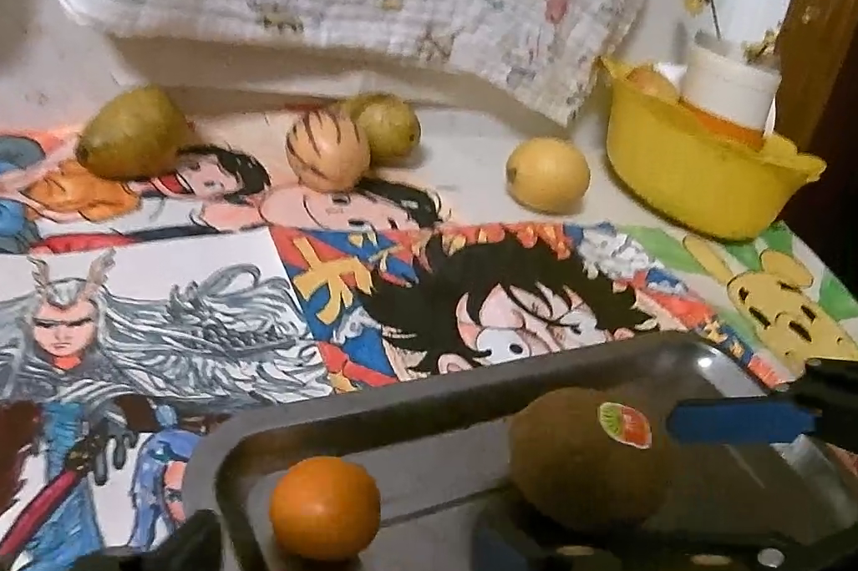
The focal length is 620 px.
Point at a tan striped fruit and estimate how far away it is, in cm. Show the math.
Pixel: (324, 146)
Opposite edges: (286, 149), (368, 149)
Apparent size = 368 − 286 = 82 px
Physical size ≈ 5.1 cm
Depth = focal length × physical size ÷ apparent size = 620 × 5.1 ÷ 82 = 38.6 cm
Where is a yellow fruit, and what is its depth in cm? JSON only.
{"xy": [547, 172], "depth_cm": 39.6}
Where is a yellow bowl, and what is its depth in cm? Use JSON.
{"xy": [709, 184], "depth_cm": 40.8}
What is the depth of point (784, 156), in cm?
44.8
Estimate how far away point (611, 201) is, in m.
0.473
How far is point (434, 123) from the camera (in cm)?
48.5
